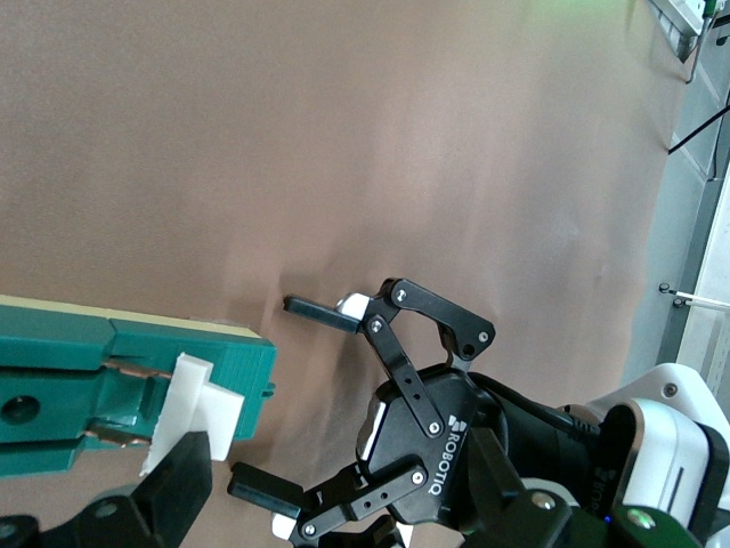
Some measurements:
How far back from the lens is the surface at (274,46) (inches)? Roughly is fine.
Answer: 8 inches or so.
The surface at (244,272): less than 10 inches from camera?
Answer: yes
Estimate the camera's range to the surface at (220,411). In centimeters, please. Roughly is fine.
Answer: I'd estimate 15 centimeters.
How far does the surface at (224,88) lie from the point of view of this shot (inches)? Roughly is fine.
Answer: Maybe 7 inches.
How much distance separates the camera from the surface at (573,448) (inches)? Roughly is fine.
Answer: About 8 inches.
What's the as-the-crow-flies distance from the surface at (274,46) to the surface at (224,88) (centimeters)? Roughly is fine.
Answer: Around 3 centimeters, point to point.
